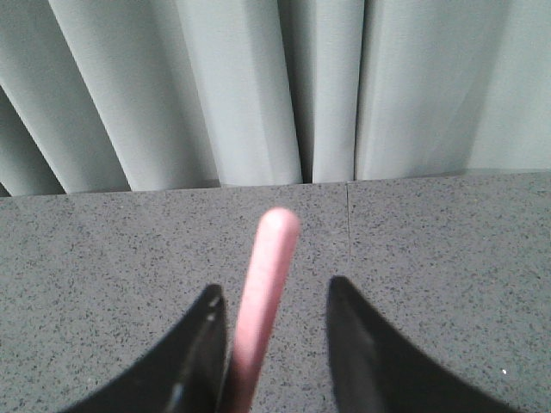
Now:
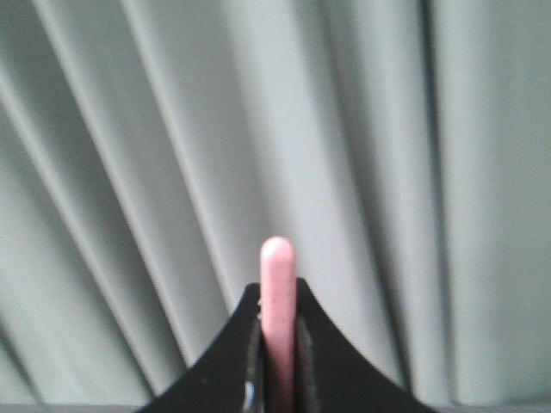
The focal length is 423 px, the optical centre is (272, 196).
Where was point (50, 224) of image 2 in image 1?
out of view
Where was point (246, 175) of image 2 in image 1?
out of view
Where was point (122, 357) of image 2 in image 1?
out of view
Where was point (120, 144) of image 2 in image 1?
out of view
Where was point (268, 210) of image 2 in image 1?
out of view
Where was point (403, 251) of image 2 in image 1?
out of view
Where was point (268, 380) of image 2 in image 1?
on the gripper
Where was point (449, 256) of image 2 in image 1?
out of view
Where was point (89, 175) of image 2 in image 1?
out of view
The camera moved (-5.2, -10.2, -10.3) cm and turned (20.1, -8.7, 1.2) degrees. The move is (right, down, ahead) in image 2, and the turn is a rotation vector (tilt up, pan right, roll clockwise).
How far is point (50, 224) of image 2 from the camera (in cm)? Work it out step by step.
In image 1: out of view, so can't triangulate
Depth ≈ 53.0 cm
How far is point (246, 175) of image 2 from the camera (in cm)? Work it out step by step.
In image 1: out of view, so can't triangulate
Depth ≈ 44.8 cm
